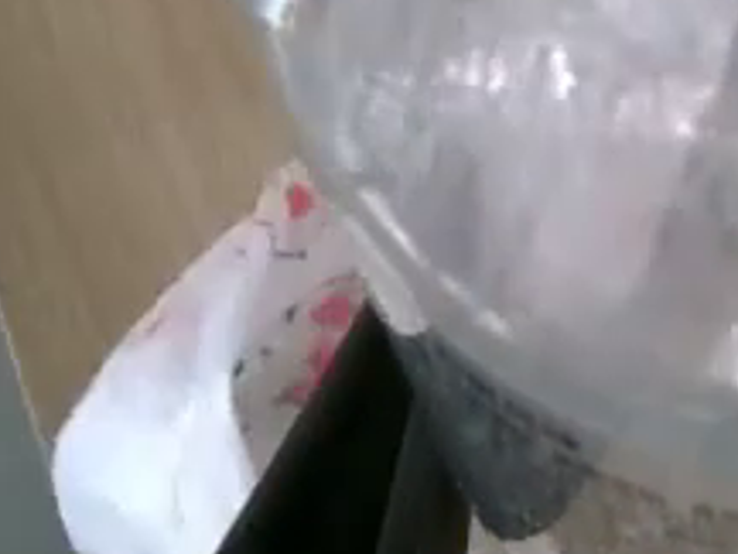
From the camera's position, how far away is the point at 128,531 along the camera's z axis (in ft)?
1.072

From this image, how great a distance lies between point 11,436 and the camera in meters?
1.231

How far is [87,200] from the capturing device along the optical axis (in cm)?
50.9

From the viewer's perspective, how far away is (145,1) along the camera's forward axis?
56.9 cm

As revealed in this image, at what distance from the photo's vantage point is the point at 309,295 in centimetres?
41.4

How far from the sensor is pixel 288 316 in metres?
0.412

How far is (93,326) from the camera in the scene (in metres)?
0.477

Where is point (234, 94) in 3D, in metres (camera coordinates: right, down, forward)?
(-0.057, -0.083, 0.538)

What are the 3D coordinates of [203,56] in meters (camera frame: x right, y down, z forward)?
(-0.072, -0.102, 0.551)

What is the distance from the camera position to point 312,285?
1.358 feet

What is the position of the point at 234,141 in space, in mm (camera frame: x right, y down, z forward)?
(-56, -60, 524)

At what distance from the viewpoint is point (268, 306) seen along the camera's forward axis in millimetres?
399
